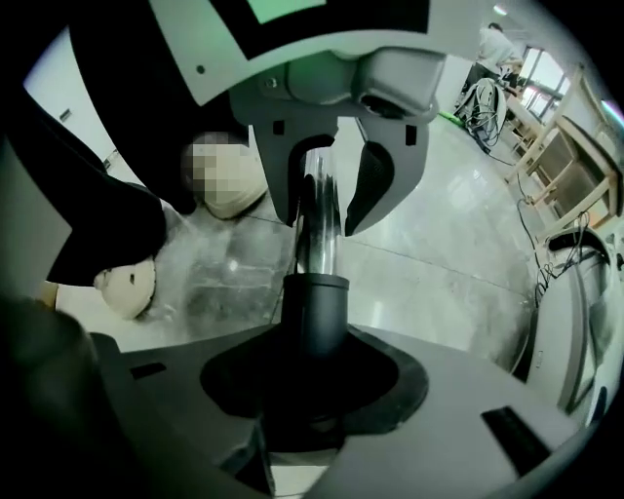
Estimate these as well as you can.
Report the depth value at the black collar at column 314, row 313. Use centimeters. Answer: 7.9cm
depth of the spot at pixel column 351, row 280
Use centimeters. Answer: 16.4cm
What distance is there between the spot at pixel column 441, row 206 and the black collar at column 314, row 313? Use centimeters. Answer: 29.0cm
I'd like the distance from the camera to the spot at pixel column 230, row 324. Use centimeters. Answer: 14.4cm
